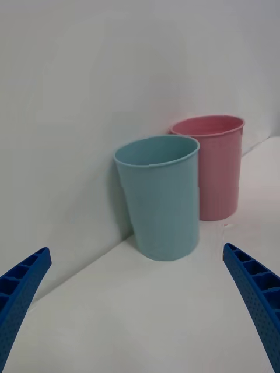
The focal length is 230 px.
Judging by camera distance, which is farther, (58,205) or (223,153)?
(223,153)

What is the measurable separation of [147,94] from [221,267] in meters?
0.39

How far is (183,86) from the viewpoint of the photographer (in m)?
0.56

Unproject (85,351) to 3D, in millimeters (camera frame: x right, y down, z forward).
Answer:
(-84, 254, 352)

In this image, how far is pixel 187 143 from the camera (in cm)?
47.1

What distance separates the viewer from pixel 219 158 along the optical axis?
49.0 centimetres

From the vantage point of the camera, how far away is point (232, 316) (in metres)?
0.36

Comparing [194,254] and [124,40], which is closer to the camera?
[124,40]

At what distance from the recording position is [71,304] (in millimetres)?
429

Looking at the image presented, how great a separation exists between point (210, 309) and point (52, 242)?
0.31 m

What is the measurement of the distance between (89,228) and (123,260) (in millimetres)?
103

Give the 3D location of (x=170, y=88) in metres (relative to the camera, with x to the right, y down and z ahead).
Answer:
(0.074, -0.233, 0.535)

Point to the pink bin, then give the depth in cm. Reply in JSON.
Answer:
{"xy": [213, 165], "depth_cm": 49.7}

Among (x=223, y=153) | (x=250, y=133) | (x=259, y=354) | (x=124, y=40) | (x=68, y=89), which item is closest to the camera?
(x=259, y=354)

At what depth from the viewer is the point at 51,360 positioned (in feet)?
1.15

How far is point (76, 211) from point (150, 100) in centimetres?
28.9

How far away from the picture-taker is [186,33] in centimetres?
52.0

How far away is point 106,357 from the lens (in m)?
0.34

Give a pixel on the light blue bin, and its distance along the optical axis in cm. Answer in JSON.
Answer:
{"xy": [158, 198], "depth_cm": 40.9}
